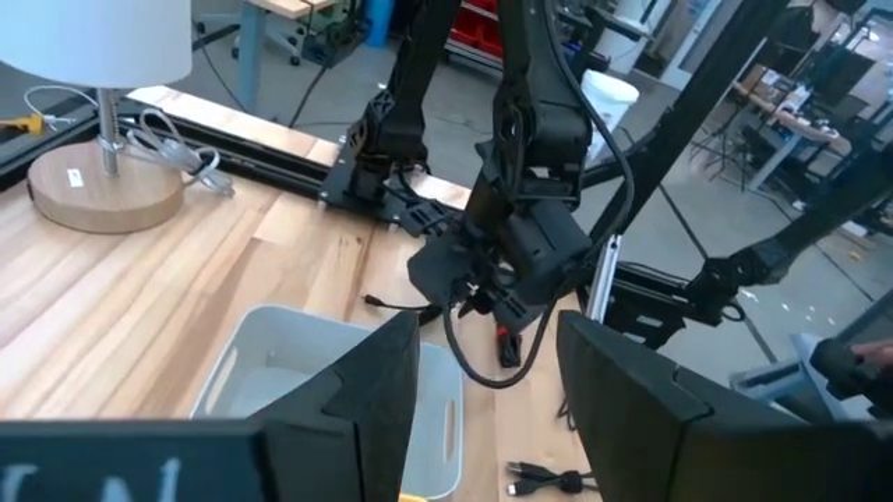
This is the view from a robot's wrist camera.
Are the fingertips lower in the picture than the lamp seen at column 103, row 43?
Yes.
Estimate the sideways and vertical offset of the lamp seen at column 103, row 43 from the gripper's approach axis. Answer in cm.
Move 30.3 cm left and 9.4 cm up.
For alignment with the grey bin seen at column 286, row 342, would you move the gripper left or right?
Should be left.
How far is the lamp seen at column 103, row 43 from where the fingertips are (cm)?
My estimate: 44.9 cm.
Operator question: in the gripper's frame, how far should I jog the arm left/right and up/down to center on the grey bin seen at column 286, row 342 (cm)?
Move 16.2 cm left and 16.2 cm down.
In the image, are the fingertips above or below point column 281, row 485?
The fingertips appear above point column 281, row 485 in the image.
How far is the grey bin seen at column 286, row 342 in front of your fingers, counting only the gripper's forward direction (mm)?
266 mm along the approach axis.
